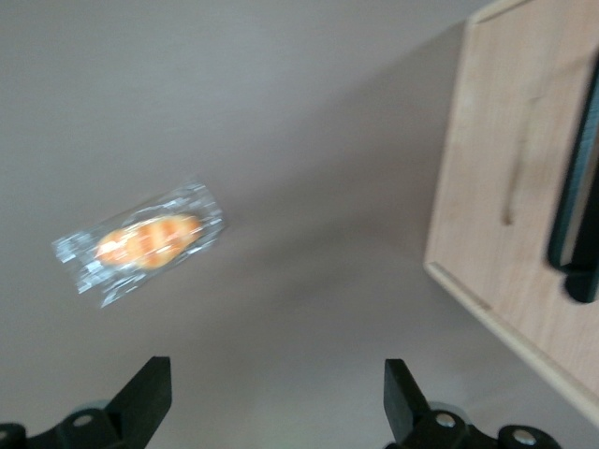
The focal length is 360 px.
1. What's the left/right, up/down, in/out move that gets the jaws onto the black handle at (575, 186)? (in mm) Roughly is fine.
200 millimetres right, 67 millimetres up, 95 millimetres forward
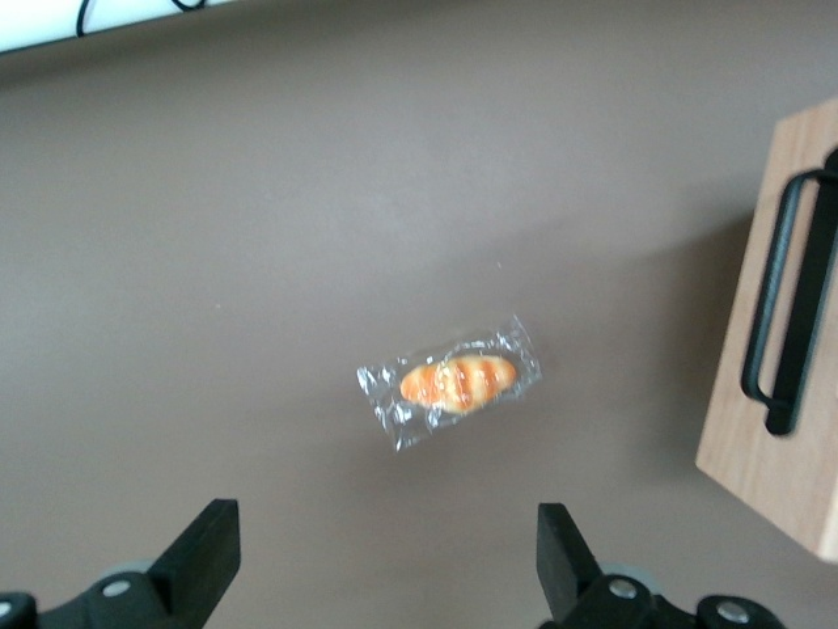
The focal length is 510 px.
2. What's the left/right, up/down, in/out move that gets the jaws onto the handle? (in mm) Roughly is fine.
266 millimetres right, 40 millimetres up, 211 millimetres forward
